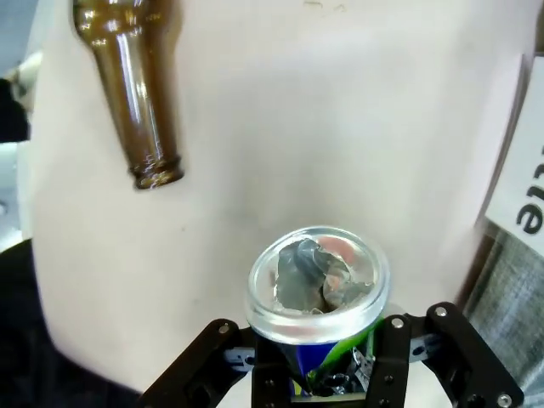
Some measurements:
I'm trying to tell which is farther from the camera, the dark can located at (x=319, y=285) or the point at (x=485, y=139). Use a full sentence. Measured from the camera, the farther of the dark can located at (x=319, y=285) and the point at (x=485, y=139) is the point at (x=485, y=139).
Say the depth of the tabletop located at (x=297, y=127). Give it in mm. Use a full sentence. In this image, the depth of the tabletop located at (x=297, y=127) is roughly 156 mm.
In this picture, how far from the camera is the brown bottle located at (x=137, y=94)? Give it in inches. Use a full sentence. The brown bottle located at (x=137, y=94) appears at a camera distance of 4.7 in.
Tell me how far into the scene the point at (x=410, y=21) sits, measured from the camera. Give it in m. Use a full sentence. Along the camera's viewing axis, the point at (x=410, y=21) is 0.133 m out.
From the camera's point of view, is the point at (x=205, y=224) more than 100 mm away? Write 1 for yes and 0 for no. 1
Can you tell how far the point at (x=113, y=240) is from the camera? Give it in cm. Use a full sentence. The depth of the point at (x=113, y=240) is 18.6 cm.
